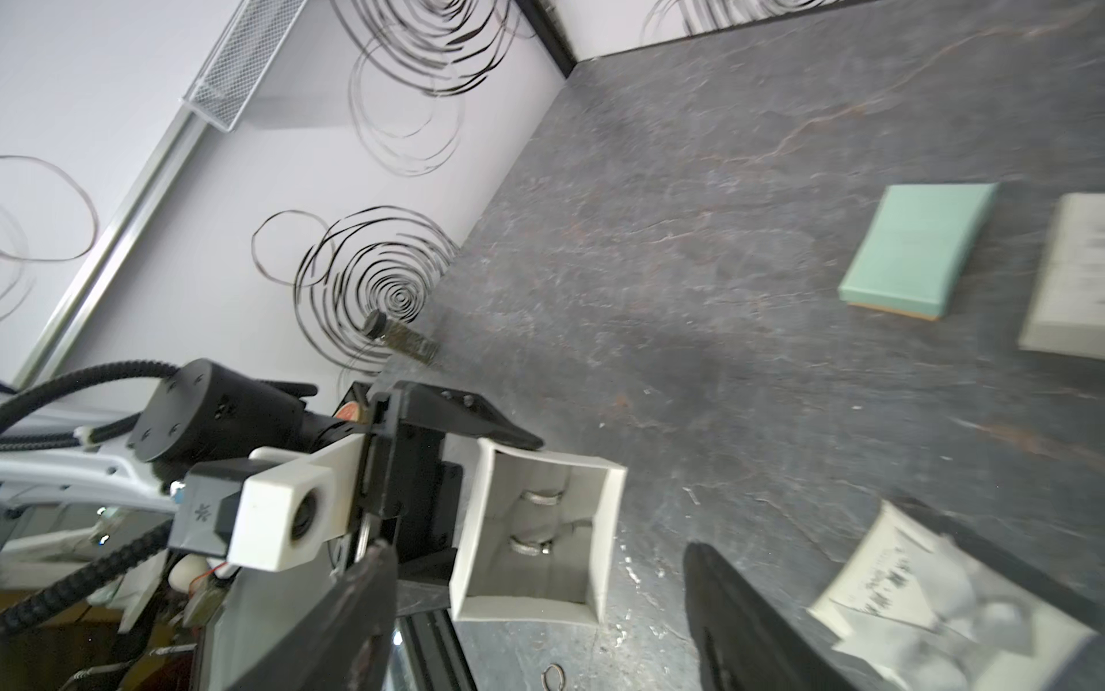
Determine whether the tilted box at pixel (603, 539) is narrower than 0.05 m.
No
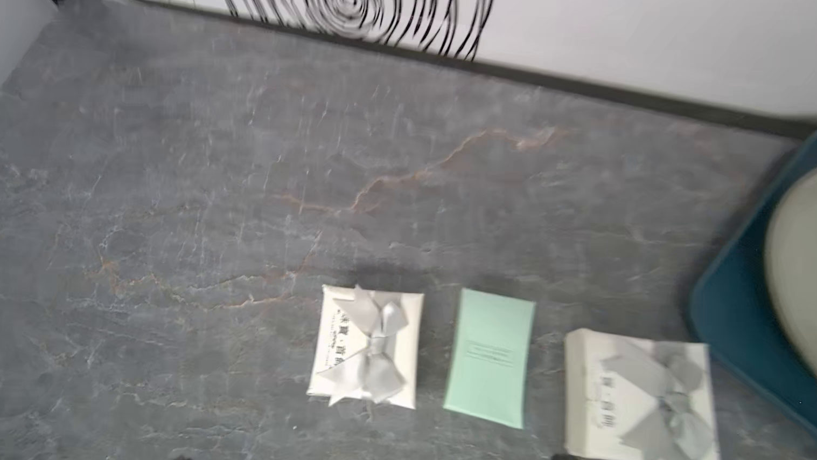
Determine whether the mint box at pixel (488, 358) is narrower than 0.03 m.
No
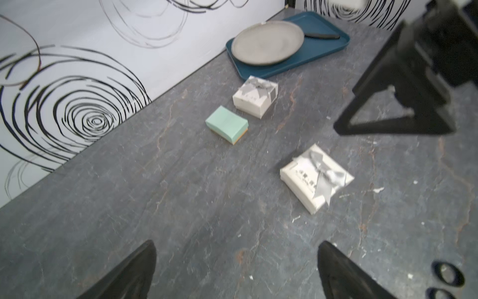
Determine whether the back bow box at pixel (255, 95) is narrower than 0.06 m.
No
